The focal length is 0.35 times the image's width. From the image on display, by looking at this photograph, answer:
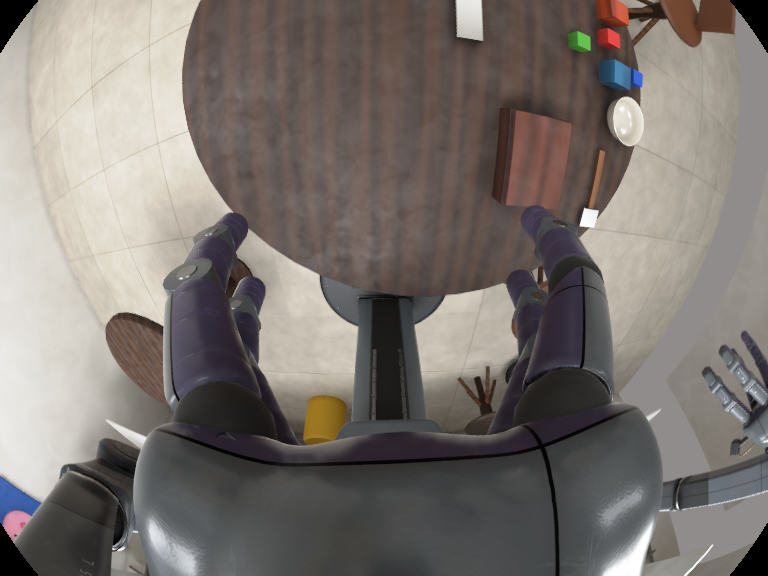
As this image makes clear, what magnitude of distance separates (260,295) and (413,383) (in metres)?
0.78

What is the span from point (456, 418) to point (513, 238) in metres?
2.51

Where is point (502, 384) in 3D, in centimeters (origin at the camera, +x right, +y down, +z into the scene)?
(106.4, 86.7, 217.2)

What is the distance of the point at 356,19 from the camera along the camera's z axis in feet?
0.91

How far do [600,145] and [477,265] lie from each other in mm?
391

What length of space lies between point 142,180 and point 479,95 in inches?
69.08

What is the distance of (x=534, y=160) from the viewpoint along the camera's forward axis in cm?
36.3

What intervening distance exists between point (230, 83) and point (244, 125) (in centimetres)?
8.9

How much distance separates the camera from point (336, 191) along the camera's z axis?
0.46 metres

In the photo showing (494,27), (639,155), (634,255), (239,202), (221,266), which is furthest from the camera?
(634,255)

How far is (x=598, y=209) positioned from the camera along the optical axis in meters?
0.46

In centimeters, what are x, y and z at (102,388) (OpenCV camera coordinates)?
(-298.7, 106.6, 160.5)

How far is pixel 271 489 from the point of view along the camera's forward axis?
25mm

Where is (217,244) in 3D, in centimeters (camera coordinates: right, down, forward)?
(-7.2, -1.9, 10.1)

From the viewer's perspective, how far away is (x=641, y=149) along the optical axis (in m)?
0.96

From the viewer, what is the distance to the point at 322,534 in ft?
0.06

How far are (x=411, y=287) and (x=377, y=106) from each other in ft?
1.20

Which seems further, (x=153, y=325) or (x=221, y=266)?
(x=153, y=325)

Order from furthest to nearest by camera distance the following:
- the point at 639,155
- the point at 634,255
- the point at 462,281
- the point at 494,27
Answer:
1. the point at 634,255
2. the point at 639,155
3. the point at 462,281
4. the point at 494,27

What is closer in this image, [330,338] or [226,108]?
[226,108]

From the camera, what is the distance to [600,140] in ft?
1.22

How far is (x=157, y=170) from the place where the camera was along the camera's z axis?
3.409 ft

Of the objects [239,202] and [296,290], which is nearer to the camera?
[239,202]
